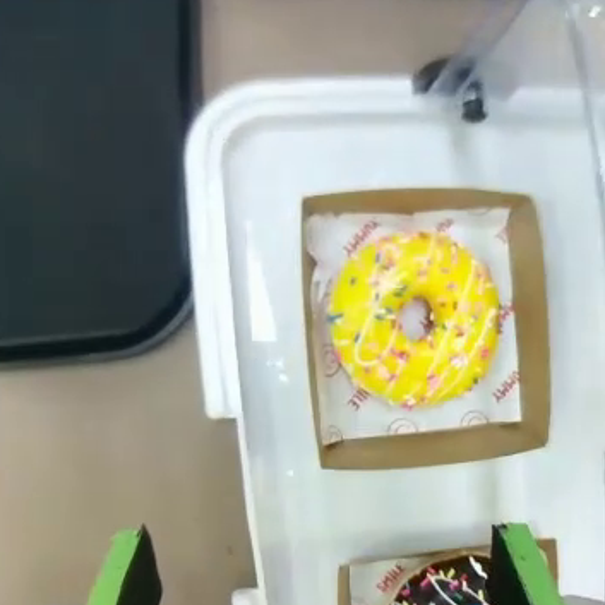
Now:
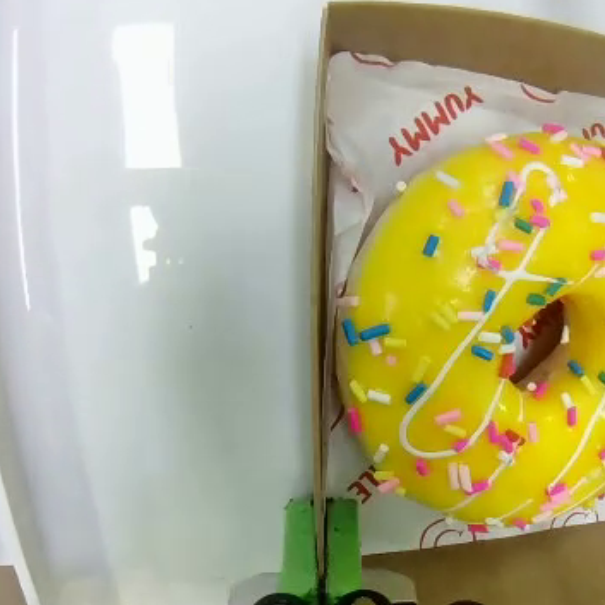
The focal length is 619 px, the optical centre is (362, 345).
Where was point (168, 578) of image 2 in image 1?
[303, 443]
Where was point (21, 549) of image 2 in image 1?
[241, 409]
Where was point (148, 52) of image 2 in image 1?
[295, 212]
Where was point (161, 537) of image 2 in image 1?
[301, 420]
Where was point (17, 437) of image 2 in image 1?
[243, 363]
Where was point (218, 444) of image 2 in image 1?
[328, 373]
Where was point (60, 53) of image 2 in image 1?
[261, 212]
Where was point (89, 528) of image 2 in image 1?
[268, 413]
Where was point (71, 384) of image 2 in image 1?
[266, 344]
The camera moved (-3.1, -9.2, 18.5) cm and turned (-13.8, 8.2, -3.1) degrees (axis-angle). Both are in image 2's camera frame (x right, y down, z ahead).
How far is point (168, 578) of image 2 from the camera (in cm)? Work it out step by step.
Same point in image 1: (303, 443)
Lens distortion: too large to triangulate
Depth ≈ 15.1 cm
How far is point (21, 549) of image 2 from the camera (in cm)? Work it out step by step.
Same point in image 1: (241, 409)
Lens distortion: too large to triangulate
Depth ≈ 11.9 cm
